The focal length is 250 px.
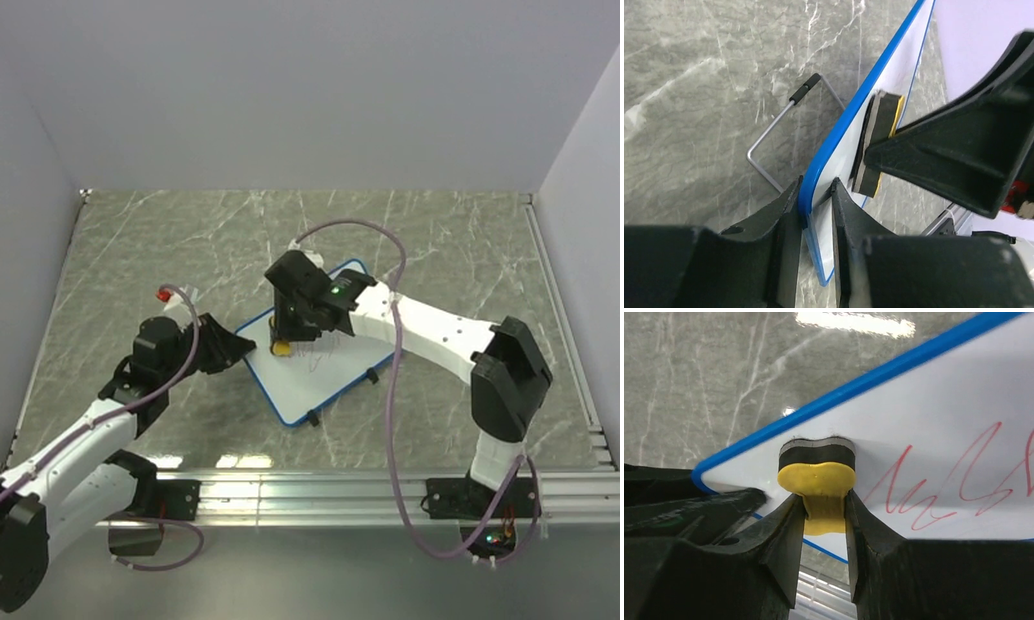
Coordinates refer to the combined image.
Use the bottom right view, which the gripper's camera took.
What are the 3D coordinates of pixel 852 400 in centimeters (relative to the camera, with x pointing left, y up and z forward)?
(-0.8, 2.9, 11.4)

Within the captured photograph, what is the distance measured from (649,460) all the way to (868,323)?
391 mm

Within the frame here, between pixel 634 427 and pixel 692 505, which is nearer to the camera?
pixel 692 505

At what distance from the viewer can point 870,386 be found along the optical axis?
4.31 inches

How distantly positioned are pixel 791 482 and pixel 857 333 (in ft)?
0.549

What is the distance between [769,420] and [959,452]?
21.8 centimetres

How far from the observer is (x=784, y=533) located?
0.086 m

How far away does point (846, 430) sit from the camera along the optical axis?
126 millimetres

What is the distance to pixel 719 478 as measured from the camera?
0.511ft

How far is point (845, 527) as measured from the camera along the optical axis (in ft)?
0.484

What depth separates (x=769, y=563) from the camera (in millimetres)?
64

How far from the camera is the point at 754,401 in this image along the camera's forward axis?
0.290 metres

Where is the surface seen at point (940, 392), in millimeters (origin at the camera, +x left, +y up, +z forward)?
(-45, 31, 106)

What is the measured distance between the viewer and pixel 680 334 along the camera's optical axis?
0.293 m

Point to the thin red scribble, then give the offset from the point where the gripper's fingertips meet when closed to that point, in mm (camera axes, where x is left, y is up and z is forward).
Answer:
(960, 494), offset (-83, 0, 5)

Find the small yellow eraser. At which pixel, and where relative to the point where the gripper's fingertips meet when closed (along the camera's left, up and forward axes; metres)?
(816,476), offset (0.003, 0.013, -0.027)

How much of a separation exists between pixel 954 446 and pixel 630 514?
174mm

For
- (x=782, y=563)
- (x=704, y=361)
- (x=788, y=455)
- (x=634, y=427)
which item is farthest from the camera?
(x=634, y=427)

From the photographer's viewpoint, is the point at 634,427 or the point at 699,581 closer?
the point at 699,581
